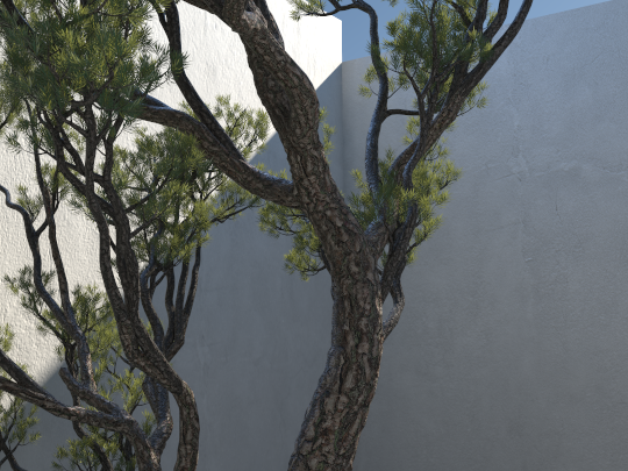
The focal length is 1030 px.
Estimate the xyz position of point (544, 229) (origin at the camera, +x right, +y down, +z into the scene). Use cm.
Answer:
(117, -2, 533)

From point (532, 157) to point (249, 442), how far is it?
2.06m

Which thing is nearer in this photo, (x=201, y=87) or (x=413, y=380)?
(x=201, y=87)

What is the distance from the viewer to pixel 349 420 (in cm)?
242

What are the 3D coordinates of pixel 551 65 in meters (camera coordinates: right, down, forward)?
(1.21, -0.86, 5.43)

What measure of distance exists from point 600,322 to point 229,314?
1.82 meters

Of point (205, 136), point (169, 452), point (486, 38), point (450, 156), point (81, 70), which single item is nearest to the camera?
point (81, 70)

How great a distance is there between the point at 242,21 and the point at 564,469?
366cm

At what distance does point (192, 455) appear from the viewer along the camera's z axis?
2599mm

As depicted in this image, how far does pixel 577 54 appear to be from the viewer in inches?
211

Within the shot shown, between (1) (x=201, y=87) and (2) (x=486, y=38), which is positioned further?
(1) (x=201, y=87)

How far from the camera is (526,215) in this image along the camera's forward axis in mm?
5394

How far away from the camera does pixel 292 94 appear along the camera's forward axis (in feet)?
7.89

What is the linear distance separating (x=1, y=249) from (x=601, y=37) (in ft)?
10.4

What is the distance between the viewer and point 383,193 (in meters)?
2.68

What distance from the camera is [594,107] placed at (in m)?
5.28

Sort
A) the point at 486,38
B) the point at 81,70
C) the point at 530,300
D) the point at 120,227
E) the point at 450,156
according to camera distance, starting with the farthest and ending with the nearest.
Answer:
the point at 450,156 → the point at 530,300 → the point at 486,38 → the point at 120,227 → the point at 81,70

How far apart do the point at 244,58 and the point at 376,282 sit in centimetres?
296

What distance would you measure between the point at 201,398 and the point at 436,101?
2359 millimetres

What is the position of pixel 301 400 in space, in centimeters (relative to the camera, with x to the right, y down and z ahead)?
(-6, 88, 544)

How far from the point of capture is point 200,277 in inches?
190

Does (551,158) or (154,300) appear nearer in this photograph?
(154,300)

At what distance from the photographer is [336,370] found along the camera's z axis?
246 centimetres
